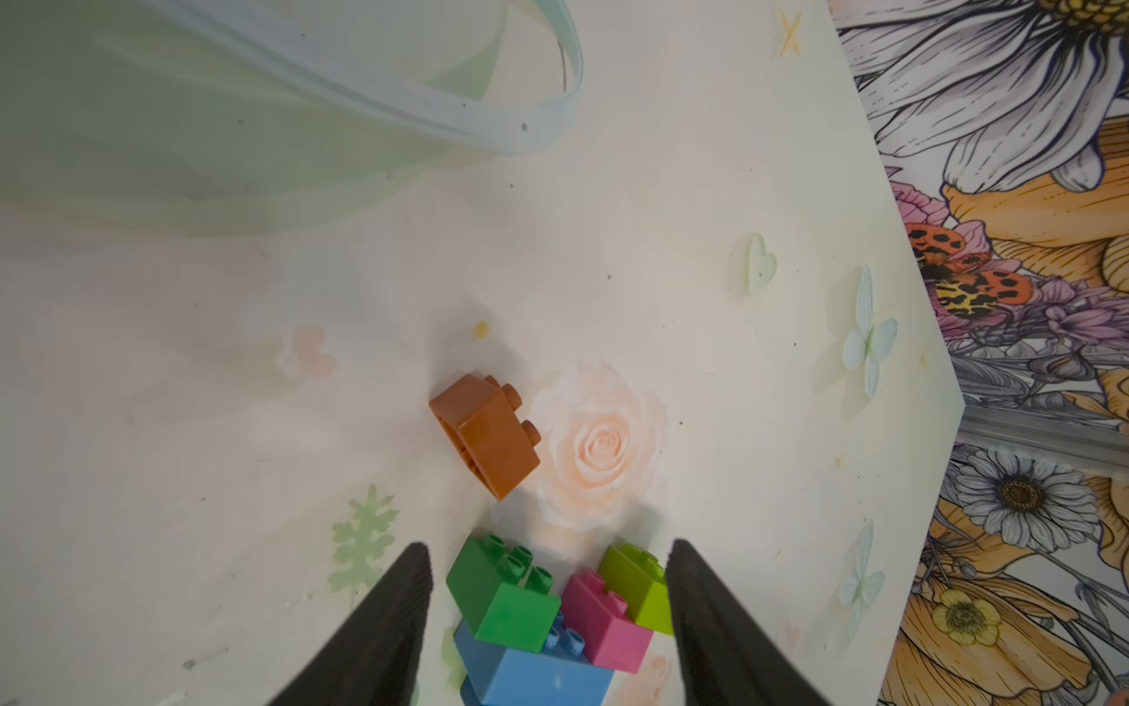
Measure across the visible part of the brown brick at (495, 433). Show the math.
Physical span ≈ 4.4 cm
Opposite edges: (459, 379), (525, 478)
Apparent span = sqrt((525 - 459)^2 + (478 - 379)^2) = 119 px
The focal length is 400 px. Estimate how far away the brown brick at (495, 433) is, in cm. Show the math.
Distance from the camera = focal length * physical span / apparent span = 400 * 4.4 / 119 = 14.8 cm
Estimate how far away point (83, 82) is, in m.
0.102
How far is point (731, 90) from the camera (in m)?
0.236
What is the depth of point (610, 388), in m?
0.206
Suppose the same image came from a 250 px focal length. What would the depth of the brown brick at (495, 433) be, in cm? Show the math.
Distance from the camera = focal length * physical span / apparent span = 250 * 4.4 / 119 = 9.2 cm
